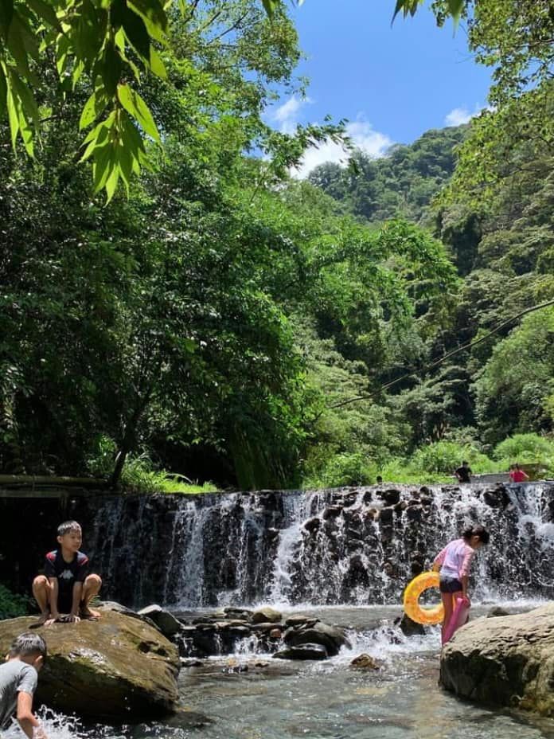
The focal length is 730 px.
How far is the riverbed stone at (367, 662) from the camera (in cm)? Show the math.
Opposite edges: (350, 662), (380, 665)
True size ≈ 34.7 cm
Size in the image = √((380 − 350)² + (665 − 662)²) = 30 px
Distance = focal length × true size / size in the image = 730 × 34.7 / 30 = 844.4 cm
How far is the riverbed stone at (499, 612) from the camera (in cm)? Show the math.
Opposite edges: (486, 615), (510, 613)
True size ≈ 30.2 cm
Size in the image = √((510 − 486)² + (615 − 613)²) = 24 px
Distance = focal length × true size / size in the image = 730 × 30.2 / 24 = 918.6 cm
